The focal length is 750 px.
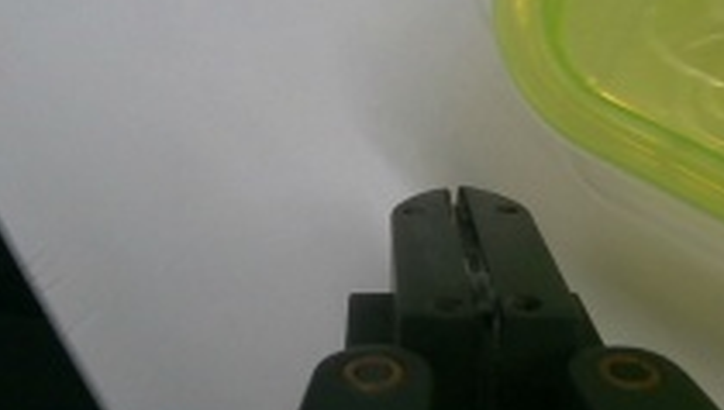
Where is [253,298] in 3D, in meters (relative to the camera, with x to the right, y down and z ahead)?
(-0.022, 0.019, 0.154)

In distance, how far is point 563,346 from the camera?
77mm

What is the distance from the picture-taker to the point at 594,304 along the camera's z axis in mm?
140

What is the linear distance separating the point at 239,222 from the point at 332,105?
0.104 ft

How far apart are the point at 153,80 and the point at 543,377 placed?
0.123m

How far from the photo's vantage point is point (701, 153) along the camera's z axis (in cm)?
14.2

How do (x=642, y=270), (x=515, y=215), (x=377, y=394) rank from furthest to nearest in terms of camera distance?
(x=642, y=270), (x=515, y=215), (x=377, y=394)

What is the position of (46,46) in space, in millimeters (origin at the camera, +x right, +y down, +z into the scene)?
(-74, -37, 178)

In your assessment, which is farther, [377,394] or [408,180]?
[408,180]

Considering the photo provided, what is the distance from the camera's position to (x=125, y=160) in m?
0.167

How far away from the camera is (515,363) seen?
77 mm

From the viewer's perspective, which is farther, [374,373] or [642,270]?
[642,270]

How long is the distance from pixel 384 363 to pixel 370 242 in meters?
0.079

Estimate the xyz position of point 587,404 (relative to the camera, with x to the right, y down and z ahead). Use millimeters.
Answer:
(20, 18, 66)

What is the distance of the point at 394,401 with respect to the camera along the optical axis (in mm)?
67

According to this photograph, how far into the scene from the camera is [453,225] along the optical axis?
10.1 cm

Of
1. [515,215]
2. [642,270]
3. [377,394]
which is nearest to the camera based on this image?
[377,394]

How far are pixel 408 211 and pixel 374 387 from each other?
4.4cm

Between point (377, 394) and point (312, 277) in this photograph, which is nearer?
point (377, 394)

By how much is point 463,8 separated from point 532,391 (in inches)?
4.09

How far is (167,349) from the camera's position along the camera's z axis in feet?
0.508

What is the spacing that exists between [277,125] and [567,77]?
0.062 metres

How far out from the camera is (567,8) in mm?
156
